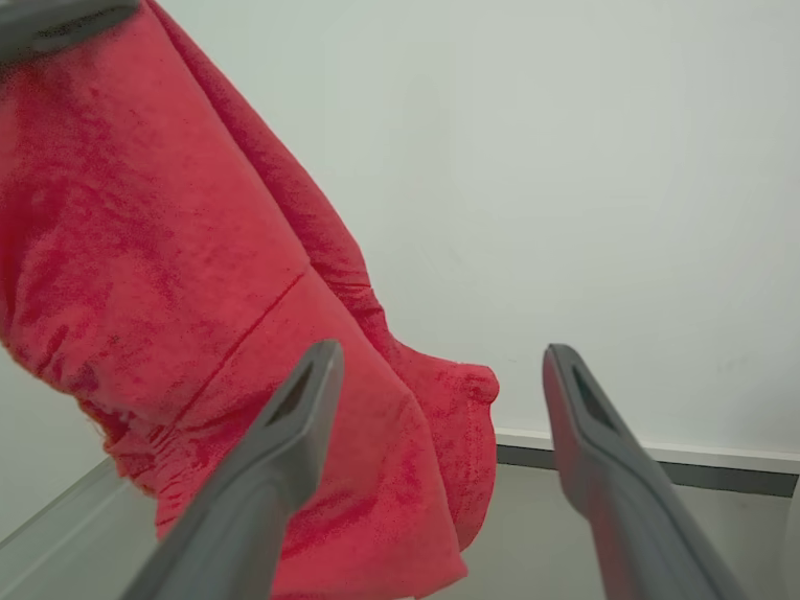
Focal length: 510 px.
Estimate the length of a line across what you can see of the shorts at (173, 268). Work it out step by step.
Real span ≈ 20.5 cm
Edge pixels: (11, 69), (436, 590)
Span in the image = √((436 - 11)² + (590 - 69)²) = 672 px
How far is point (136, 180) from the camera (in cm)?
14.0
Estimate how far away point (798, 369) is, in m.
0.626
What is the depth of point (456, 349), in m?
0.788
